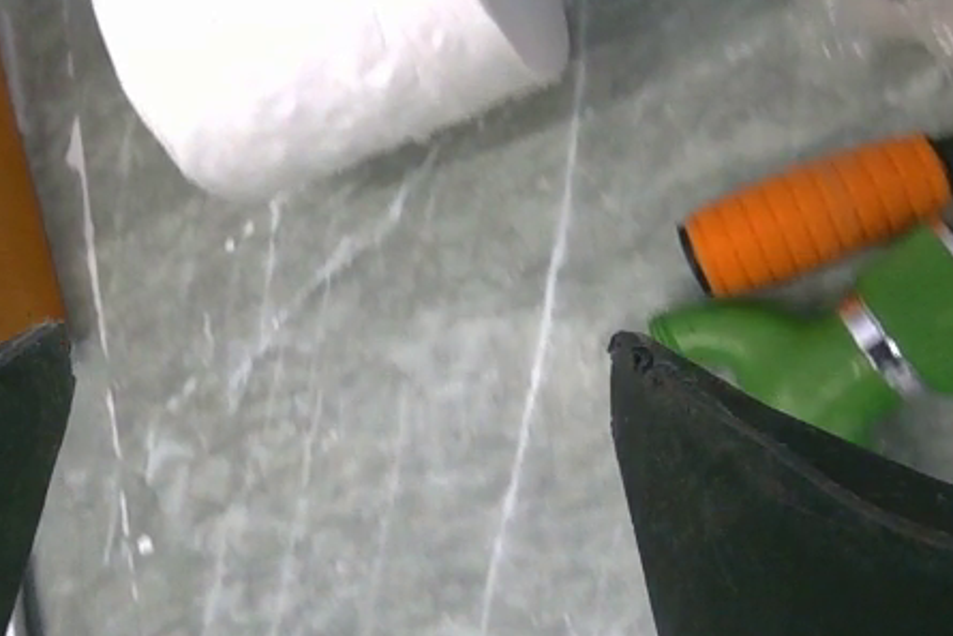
- To get my fingers lined up with the green tap fitting, which way and how far do I move sideways?
Options: right 13 centimetres | left 13 centimetres
- right 13 centimetres
- How far should I advance the hand so its fingertips are level with the orange handle?
Options: 2 centimetres | 3 centimetres | 4 centimetres | 7 centimetres
- 7 centimetres
- How far is the plain white paper towel roll @ (328, 11) from my fingertips?
Options: 11 centimetres | 19 centimetres
- 11 centimetres
- Is the orange handle on the left or right of the gripper as seen in the photo?
Options: right | left
- right
- Determine if the end effector, advanced 6 centimetres along its pointing direction, would still be short of the green tap fitting.
Options: No | Yes
- No
